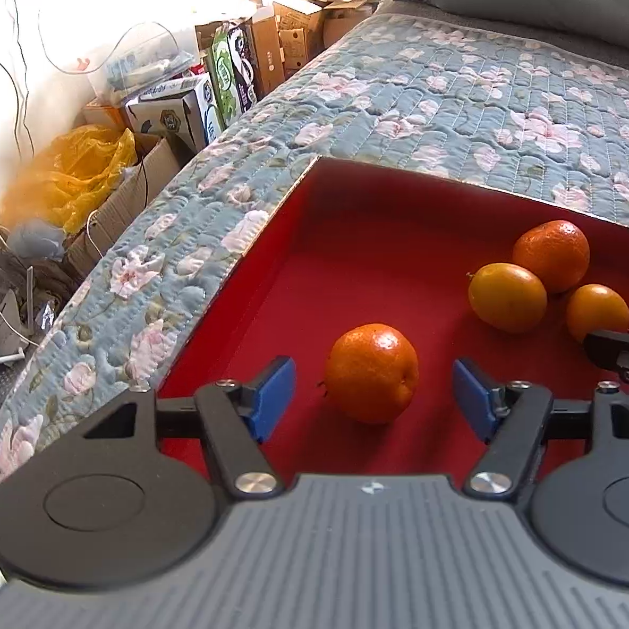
Query: To reach the deep orange mandarin, which is stationary, would the red box at (427, 194) move closer to the camera or farther from the camera?
Result: Closer.
Query: With fingers that open to 20 mm, is the deep orange mandarin narrow enough for the gripper to close around it?
Result: No.
Query: Camera stays still; the red box at (427, 194) moves. Right or left to be horizontally centred?
Result: Left.
